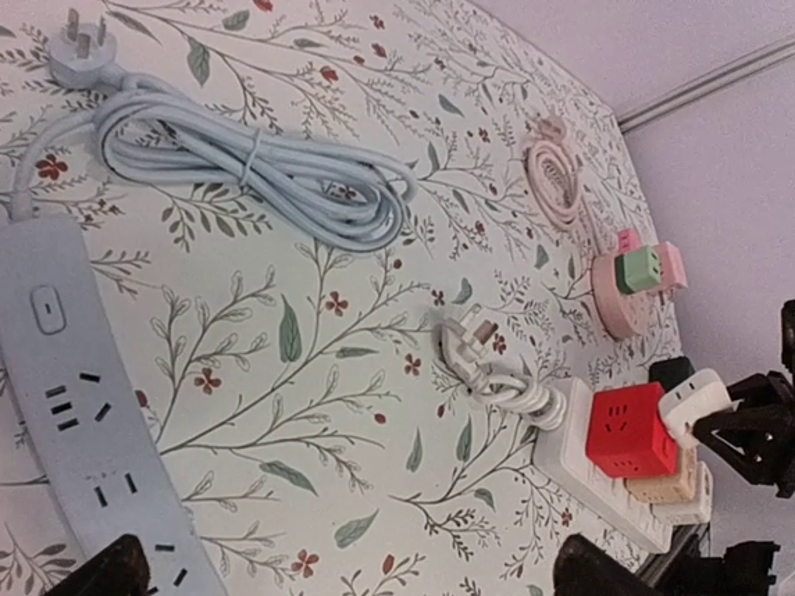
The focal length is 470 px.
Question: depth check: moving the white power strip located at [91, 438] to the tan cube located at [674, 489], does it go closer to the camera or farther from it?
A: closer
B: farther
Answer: B

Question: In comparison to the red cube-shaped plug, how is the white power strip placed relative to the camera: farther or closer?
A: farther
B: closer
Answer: B

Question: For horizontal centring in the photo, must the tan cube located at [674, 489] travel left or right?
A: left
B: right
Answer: A

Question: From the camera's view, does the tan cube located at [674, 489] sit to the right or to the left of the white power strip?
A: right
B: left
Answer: A

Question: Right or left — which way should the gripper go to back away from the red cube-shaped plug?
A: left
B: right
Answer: A

